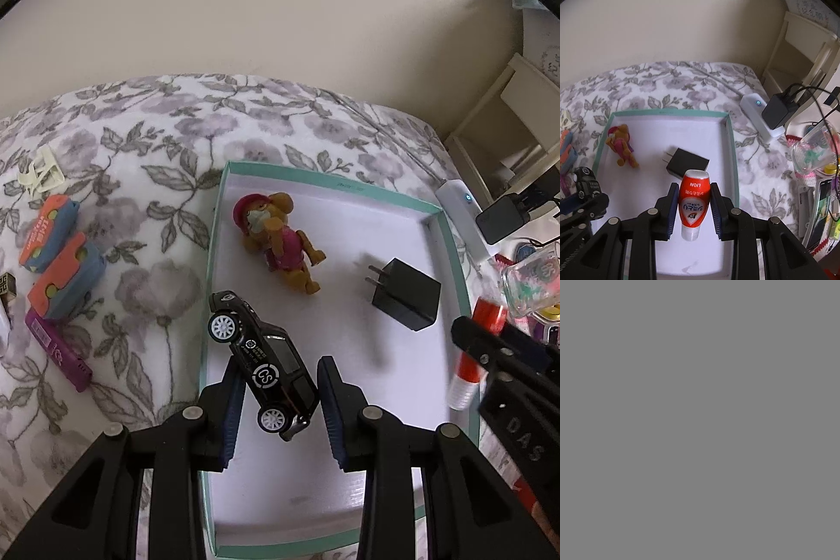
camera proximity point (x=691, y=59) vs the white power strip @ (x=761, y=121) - The white power strip @ (x=761, y=121)
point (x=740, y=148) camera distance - 0.238 m
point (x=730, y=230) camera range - 0.062 m
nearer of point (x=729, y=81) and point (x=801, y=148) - Point (x=801, y=148)
